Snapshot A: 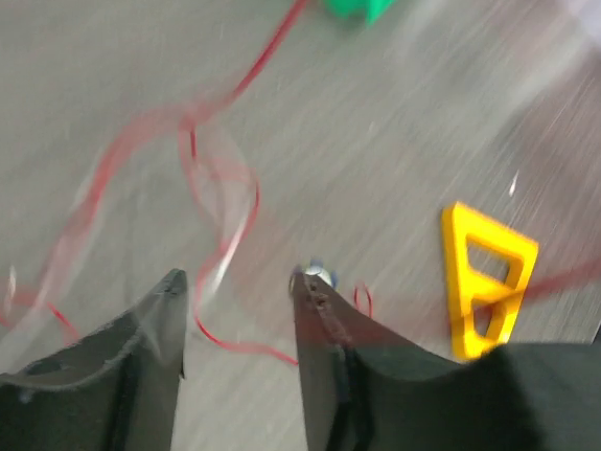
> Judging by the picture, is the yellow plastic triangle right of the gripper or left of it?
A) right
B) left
A)
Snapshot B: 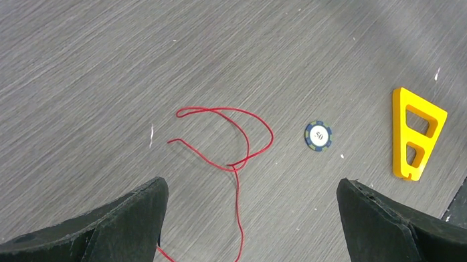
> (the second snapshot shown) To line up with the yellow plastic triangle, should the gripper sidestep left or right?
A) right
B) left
A)
